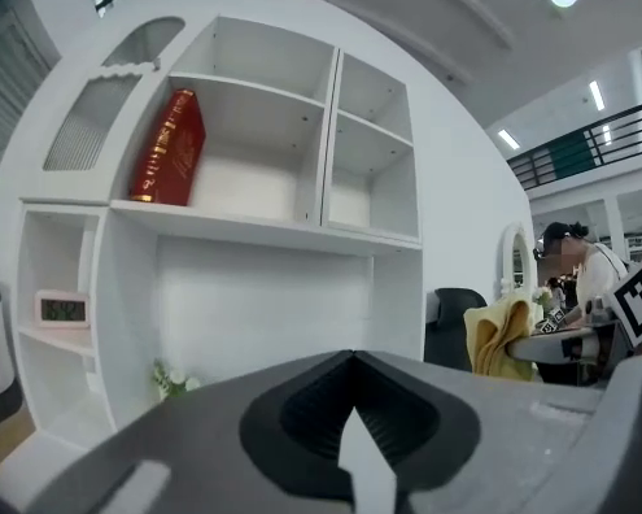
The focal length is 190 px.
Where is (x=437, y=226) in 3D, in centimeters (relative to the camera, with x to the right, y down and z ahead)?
(53.1, -14.1, 79.0)

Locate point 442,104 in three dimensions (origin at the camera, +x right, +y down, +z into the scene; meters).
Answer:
(0.806, -1.066, 0.974)

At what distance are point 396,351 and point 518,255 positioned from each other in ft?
4.925

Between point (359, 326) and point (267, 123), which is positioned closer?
point (267, 123)

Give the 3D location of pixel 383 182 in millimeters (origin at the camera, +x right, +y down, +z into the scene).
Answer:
(217, -267, 642)

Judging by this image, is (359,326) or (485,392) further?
(359,326)

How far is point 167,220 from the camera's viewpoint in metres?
0.332

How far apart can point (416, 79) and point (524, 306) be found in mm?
1511

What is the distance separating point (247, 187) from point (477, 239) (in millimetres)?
1173

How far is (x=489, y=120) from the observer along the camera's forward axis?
268.2cm

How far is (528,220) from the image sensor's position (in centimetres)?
127.1

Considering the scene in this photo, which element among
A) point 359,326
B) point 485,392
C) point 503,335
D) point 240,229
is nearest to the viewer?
point 485,392

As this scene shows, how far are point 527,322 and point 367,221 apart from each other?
2.006 ft

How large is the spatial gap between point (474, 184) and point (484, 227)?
28.1 centimetres

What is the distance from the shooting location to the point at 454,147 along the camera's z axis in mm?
930

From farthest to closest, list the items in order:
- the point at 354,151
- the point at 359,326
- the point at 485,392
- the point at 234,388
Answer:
the point at 359,326
the point at 354,151
the point at 234,388
the point at 485,392

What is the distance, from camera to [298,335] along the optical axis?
598mm

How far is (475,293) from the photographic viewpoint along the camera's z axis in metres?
0.750

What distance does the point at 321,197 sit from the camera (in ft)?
1.277

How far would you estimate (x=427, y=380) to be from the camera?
6.4 cm

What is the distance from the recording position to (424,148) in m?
0.825

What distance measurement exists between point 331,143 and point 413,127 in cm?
32.4

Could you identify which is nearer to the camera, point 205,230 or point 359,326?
point 205,230
